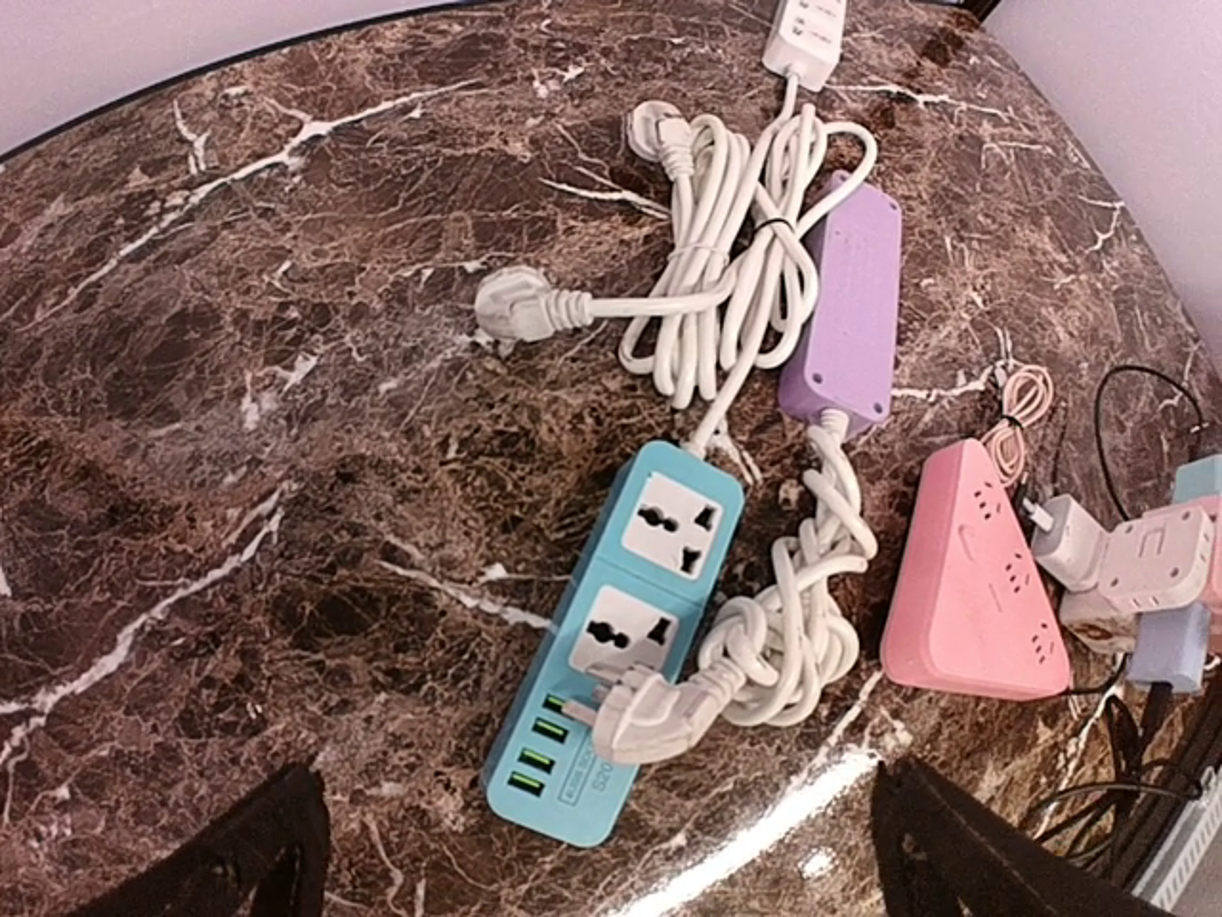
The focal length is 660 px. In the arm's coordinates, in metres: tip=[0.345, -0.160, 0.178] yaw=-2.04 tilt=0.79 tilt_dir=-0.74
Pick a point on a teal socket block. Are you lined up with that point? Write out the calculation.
Teal socket block: pixel (652, 562)
Where the gripper would land if lowered straight down: (510, 737)
Gap right in the image ~ 0.054 m
Gap up in the image ~ 0.064 m
Image right, in the arm's axes = (cos(yaw), sin(yaw)) = (cos(-2.04), sin(-2.04)) = (-0.452, -0.892)
Image up, in the arm's axes = (-sin(yaw), cos(yaw)) = (0.892, -0.452)
Move = gap right * image right + gap up * image up = 0.054 * (-0.452, -0.892) + 0.064 * (0.892, -0.452) = (0.033, -0.077) m
Target = tip + move = (0.345, -0.160) + (0.033, -0.077) = (0.378, -0.237) m
Length of the move = sqrt(0.033**2 + (-0.077)**2) = 0.084 m
Lined up (within 0.02 m)? 0.084 >= 0.02, so no
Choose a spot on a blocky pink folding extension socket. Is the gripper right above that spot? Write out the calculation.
Blocky pink folding extension socket: pixel (974, 629)
Where the gripper would land if lowered straight down: (510, 737)
Gap right in the image ~ 0.207 m
Gap up in the image ~ 0.029 m
Image right, in the arm's axes = (cos(yaw), sin(yaw)) = (cos(-2.04), sin(-2.04)) = (-0.452, -0.892)
Image up, in the arm's axes = (-sin(yaw), cos(yaw)) = (0.892, -0.452)
Move = gap right * image right + gap up * image up = 0.207 * (-0.452, -0.892) + 0.029 * (0.892, -0.452) = (-0.068, -0.198) m
Target = tip + move = (0.345, -0.160) + (-0.068, -0.198) = (0.277, -0.358) m
Length of the move = sqrt((-0.068)**2 + (-0.198)**2) = 0.209 m
Lined up (within 0.02 m)? 0.209 >= 0.02, so no
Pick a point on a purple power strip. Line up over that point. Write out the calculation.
Purple power strip: pixel (842, 367)
Where the gripper would land if lowered straight down: (510, 737)
Gap right in the image ~ 0.155 m
Gap up in the image ~ 0.158 m
Image right, in the arm's axes = (cos(yaw), sin(yaw)) = (cos(-2.04), sin(-2.04)) = (-0.452, -0.892)
Image up, in the arm's axes = (-sin(yaw), cos(yaw)) = (0.892, -0.452)
Move = gap right * image right + gap up * image up = 0.155 * (-0.452, -0.892) + 0.158 * (0.892, -0.452) = (0.071, -0.210) m
Target = tip + move = (0.345, -0.160) + (0.071, -0.210) = (0.416, -0.370) m
Length of the move = sqrt(0.071**2 + (-0.210)**2) = 0.222 m
Lined up before the move (within 0.02 m)? 0.222 >= 0.02, so no
